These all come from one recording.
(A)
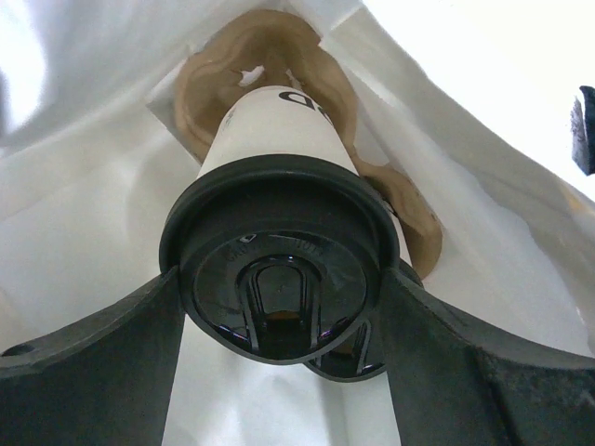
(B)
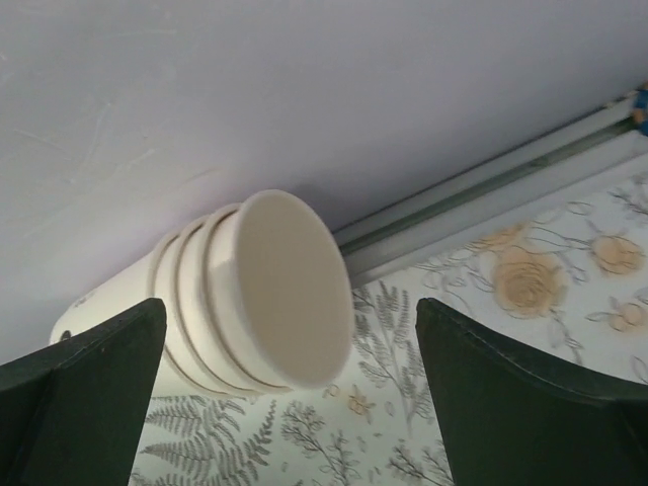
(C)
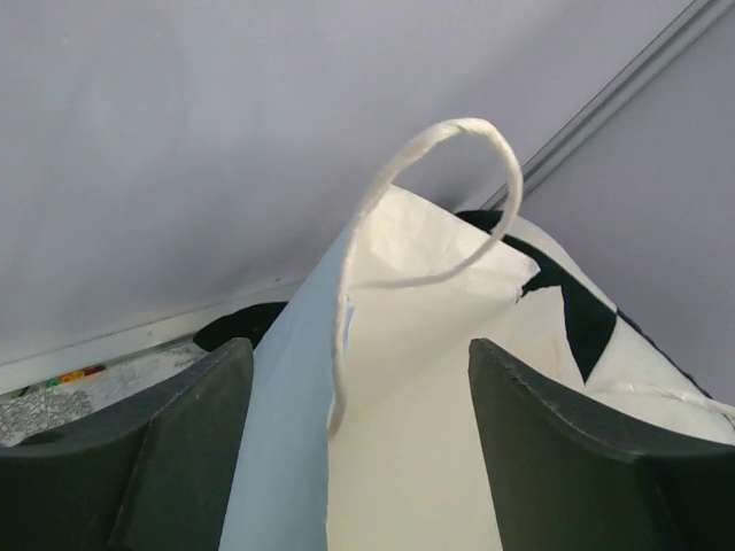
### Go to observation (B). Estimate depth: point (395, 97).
173 millimeters from the camera.

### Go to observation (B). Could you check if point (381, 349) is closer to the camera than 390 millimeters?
Yes

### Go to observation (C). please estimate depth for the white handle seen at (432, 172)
Looks like 520 millimeters.

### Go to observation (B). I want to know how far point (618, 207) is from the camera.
Its depth is about 199 millimeters.

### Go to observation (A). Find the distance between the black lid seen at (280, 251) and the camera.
About 131 millimeters from the camera.

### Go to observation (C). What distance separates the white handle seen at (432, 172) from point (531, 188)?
Best guess: 249 millimeters.

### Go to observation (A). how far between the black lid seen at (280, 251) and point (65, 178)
I get 207 millimeters.

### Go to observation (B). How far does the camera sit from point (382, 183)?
About 239 millimeters from the camera.

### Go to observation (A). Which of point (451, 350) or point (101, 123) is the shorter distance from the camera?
Point (451, 350) is closer.

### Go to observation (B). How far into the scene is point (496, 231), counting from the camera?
Looks like 216 millimeters.

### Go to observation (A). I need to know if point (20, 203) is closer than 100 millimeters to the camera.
No

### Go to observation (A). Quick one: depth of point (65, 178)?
Close to 266 millimeters.

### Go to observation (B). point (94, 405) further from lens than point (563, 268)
No

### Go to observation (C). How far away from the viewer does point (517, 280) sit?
The camera is 278 millimeters from point (517, 280).

